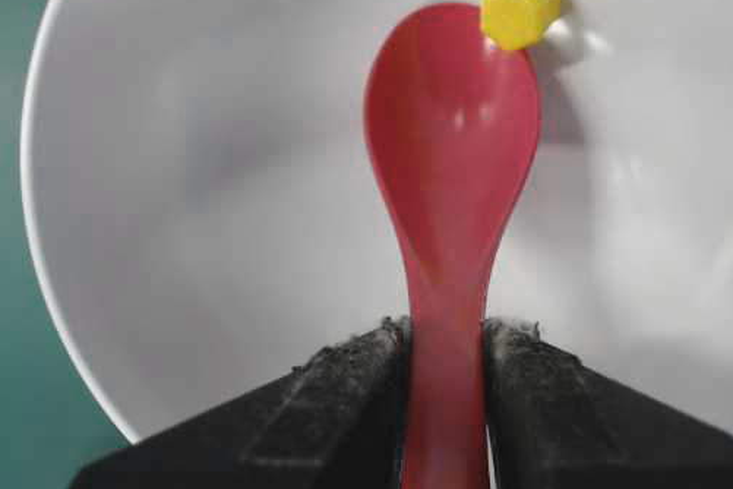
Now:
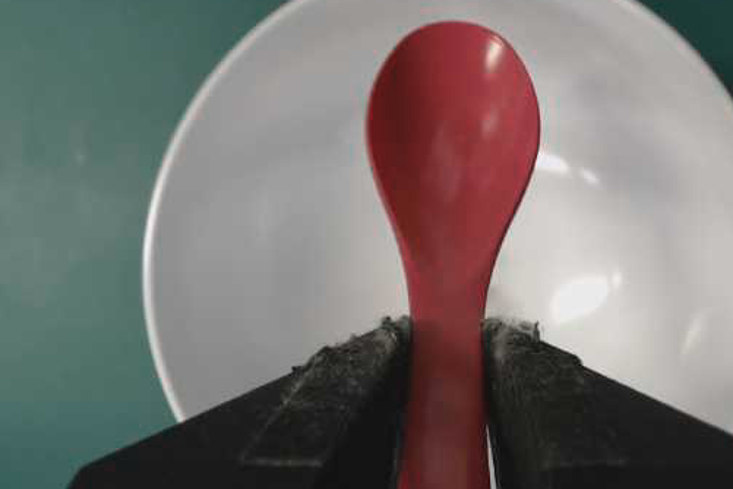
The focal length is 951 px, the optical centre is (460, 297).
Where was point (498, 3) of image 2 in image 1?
out of view
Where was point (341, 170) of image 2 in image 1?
[284, 15]
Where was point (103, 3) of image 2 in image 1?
out of view
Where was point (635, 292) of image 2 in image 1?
[657, 167]
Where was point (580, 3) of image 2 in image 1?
out of view
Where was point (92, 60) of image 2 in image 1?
out of view
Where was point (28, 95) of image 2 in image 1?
out of view
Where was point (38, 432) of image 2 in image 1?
out of view
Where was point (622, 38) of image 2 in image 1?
out of view
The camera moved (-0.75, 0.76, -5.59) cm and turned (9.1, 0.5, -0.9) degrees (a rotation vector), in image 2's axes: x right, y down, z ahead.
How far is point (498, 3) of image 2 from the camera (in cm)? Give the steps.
In image 1: out of view, so can't triangulate
Depth ≈ 27.4 cm
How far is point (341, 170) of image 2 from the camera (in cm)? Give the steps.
In image 1: (284, 15)
Lens distortion: small
With the camera's turn undone = (284, 15) rotated by (-9.1, -0.5, 0.9) degrees = (285, 170)
Shift in x = 285 − 341 = -56 px
Pixels from centre = 285 − 460 = -175 px
Depth = (focal length × move right − pixels from centre × move ahead) ÷ shift = (951 × (-0.75) − (-175) × (-5.59)) ÷ (-56) = (-713.25 − 978.25) ÷ (-56) = -1691.5 ÷ (-56) = 30.2 cm
